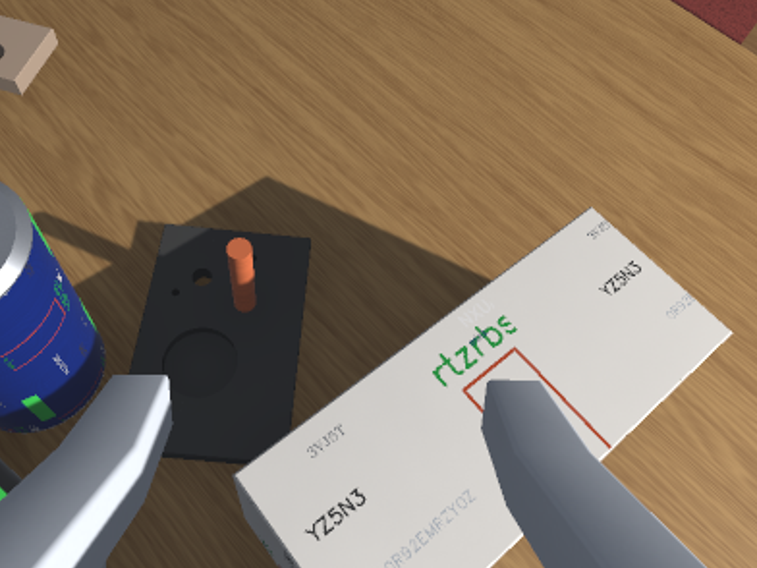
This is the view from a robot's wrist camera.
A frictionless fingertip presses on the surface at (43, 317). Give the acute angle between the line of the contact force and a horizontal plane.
0°

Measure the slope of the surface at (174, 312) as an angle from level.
0°

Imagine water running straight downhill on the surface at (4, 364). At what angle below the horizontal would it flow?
90°

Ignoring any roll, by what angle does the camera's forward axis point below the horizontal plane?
61°

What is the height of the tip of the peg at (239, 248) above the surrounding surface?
54 mm

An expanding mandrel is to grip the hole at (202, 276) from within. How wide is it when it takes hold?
11 mm

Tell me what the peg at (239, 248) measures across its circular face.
11 mm

